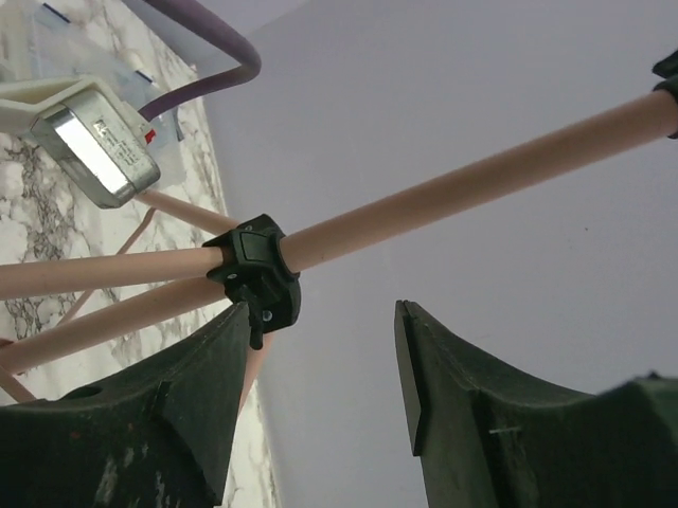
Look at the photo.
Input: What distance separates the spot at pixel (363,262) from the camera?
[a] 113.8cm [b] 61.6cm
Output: [b] 61.6cm
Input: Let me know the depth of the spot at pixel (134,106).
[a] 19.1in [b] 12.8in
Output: [a] 19.1in
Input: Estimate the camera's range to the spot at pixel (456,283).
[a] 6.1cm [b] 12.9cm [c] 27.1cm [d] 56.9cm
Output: [d] 56.9cm
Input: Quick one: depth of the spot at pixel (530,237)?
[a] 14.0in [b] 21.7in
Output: [b] 21.7in
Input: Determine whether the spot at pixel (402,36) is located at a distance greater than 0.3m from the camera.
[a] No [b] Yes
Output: [b] Yes
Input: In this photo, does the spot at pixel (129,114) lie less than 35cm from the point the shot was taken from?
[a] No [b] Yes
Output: [b] Yes
